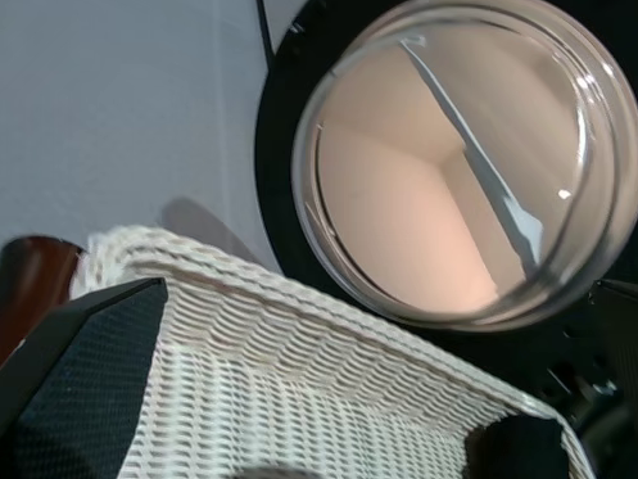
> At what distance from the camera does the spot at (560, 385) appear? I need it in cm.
The depth is 43.1 cm.
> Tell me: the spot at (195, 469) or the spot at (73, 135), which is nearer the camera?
The spot at (195, 469) is nearer.
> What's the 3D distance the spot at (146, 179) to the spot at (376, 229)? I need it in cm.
My estimate is 52.8 cm.
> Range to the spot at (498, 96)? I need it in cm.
Around 38.5 cm.
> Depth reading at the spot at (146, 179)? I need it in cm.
The spot at (146, 179) sits about 85.6 cm away.
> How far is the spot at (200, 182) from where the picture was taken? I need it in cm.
I'd say 92.8 cm.
